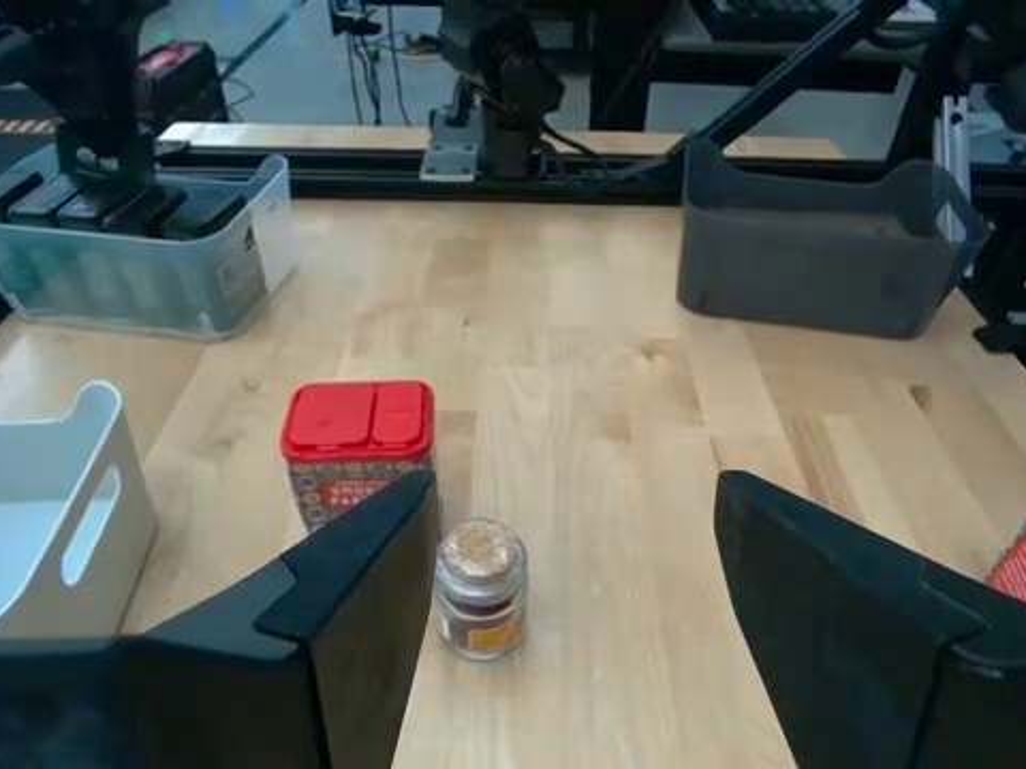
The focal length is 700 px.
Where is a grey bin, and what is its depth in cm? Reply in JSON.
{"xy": [819, 255], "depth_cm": 46.1}
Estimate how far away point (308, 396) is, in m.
0.316
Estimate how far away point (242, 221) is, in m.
0.452
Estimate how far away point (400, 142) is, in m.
0.714
